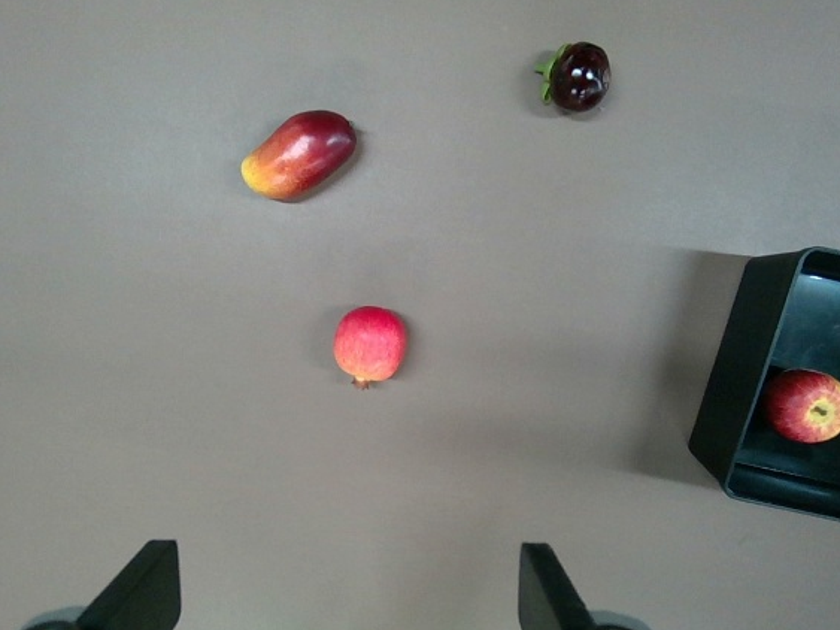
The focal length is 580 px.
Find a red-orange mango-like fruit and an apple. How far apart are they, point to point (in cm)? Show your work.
Red-orange mango-like fruit: at (312, 145), depth ≈ 56.5 cm
Apple: at (806, 403), depth ≈ 56.1 cm
Offset across the image ≈ 54.6 cm
Depth offset = 56.5 − 56.1 = 0.4 cm
Distance = √(offset across the image² + depth offset²) = √(54.6² + 0.4²) = 54.6 cm
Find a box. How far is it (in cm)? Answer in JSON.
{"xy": [813, 314], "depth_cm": 60.8}
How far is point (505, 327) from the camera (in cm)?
63.7
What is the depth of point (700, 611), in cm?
68.1
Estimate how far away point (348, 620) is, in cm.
71.8
